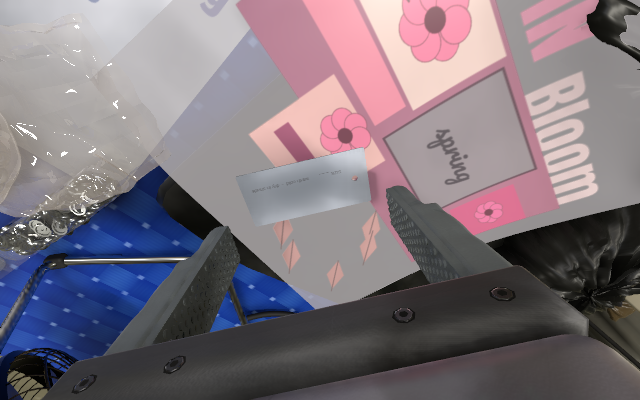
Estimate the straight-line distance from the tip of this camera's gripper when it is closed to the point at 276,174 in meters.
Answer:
0.043

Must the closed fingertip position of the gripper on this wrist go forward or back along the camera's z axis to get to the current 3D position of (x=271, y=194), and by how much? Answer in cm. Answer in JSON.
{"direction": "forward", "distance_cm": 2.5}

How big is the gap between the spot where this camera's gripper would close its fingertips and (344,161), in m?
0.048

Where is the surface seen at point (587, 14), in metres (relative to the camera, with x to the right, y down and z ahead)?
(0.133, -0.092, 0.154)

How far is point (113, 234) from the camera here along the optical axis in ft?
0.820

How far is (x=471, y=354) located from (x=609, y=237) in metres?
0.233

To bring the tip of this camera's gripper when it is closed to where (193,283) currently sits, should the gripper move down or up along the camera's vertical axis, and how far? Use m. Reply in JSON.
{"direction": "down", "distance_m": 0.019}

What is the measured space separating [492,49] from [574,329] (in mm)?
165

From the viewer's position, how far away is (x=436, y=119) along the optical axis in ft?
0.631

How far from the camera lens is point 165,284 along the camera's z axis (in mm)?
128

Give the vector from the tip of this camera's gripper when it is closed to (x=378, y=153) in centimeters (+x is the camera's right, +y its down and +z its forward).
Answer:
(4.3, -4.5, 1.7)

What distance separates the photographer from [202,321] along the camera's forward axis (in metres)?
0.127

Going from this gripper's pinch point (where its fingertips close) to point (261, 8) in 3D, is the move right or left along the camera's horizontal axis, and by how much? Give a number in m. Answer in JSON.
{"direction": "left", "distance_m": 0.024}

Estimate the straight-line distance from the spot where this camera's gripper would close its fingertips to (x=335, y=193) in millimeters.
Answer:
39

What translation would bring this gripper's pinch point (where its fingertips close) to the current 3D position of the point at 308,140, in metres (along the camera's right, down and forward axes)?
(-0.002, -0.052, 0.007)

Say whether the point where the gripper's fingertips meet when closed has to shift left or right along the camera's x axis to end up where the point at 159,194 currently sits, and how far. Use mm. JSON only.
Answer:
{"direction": "left", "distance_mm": 104}

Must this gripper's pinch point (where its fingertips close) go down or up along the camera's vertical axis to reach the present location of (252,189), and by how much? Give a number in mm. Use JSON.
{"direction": "up", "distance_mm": 22}

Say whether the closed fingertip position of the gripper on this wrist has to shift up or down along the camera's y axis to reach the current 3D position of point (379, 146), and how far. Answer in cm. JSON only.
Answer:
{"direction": "up", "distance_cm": 4.9}

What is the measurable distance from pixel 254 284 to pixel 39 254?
17.6 centimetres

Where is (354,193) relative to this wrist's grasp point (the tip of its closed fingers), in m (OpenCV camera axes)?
(0.029, -0.020, 0.031)
